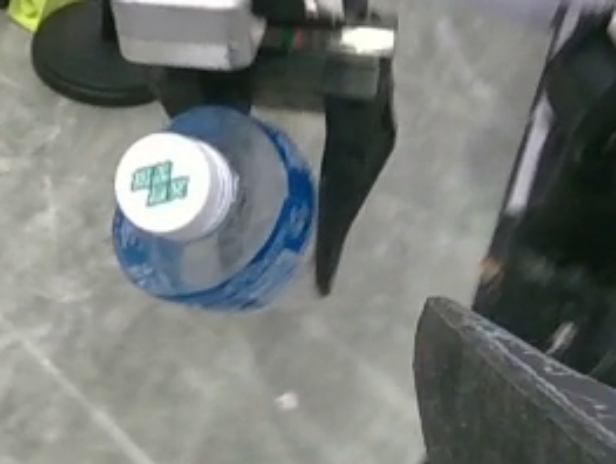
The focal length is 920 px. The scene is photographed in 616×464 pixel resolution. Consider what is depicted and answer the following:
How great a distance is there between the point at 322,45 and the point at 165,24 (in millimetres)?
70

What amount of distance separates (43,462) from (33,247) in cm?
13.7

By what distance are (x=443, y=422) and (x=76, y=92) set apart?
0.51m

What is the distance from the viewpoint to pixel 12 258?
19.88 inches

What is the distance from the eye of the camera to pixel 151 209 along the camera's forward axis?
0.26m

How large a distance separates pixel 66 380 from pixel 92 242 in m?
0.10

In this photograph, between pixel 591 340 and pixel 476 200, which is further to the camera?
pixel 476 200

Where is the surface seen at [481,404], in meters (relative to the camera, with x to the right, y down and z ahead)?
(0.021, 0.022, 0.120)

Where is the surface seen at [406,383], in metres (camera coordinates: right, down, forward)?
(0.050, 0.079, 0.497)

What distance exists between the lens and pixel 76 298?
0.49 metres

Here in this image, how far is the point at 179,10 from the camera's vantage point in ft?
0.84

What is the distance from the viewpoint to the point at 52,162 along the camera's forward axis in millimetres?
562

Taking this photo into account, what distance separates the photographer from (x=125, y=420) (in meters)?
0.45

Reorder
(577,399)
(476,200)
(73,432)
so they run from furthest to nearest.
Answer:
(476,200) > (73,432) > (577,399)

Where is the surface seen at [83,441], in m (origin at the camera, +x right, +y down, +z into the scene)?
(-0.109, 0.101, 0.436)

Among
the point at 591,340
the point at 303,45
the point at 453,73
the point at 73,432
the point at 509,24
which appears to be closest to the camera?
the point at 303,45

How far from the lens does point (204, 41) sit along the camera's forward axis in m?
0.26

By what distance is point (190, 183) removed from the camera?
26.2cm

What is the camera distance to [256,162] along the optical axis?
0.29m

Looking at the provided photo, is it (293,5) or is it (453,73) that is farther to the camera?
(453,73)

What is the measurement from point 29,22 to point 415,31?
29.8 centimetres

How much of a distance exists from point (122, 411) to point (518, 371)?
36.8cm

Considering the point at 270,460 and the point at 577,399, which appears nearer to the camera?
the point at 577,399
